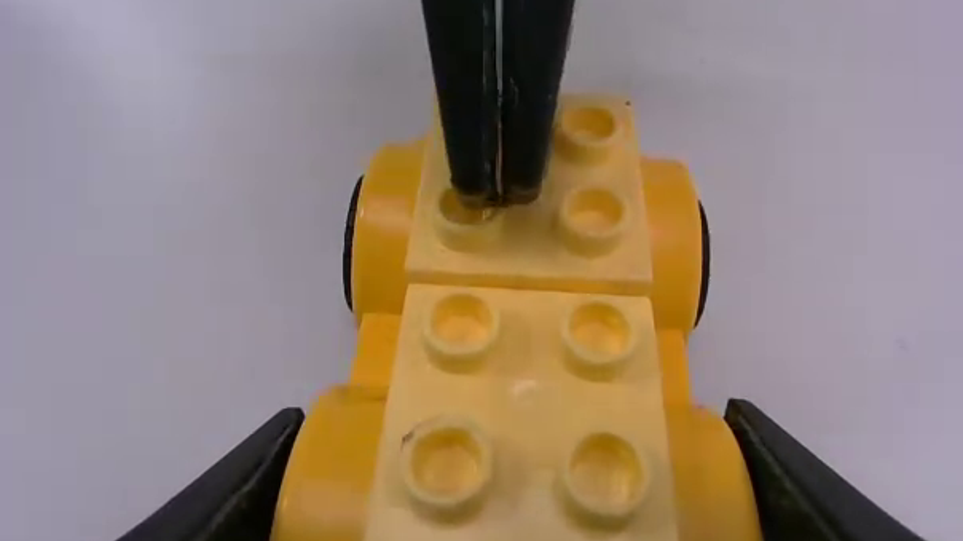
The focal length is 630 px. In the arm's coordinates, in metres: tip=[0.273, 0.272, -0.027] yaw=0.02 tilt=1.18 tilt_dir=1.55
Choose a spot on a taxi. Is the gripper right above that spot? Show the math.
Taxi: pixel (530, 399)
Where the gripper would land: (516, 441)
Offset right in the image ~ -0.001 m
Offset up in the image ~ -0.007 m (as if seen from straight overhead; perspective puts the point's pixel above the landing spot)
Image right, in the arm's axes = (cos(yaw), sin(yaw)) = (cos(0.02), sin(0.02)) = (1.000, 0.020)
Image up, in the arm's axes = (-sin(yaw), cos(yaw)) = (-0.020, 1.000)
Move = offset right * image right + offset up * image up = -0.001 * (1.000, 0.020) + (-0.007) * (-0.020, 1.000) = (-0.001, -0.007) m
Target = tip + move = (0.273, 0.272) + (-0.001, -0.007) = (0.272, 0.265) m
Distance to move = sqrt((-0.001)**2 + (-0.007)**2) = 0.007 m
Lined up (within 0.02 m)? 0.007 < 0.02, so yes
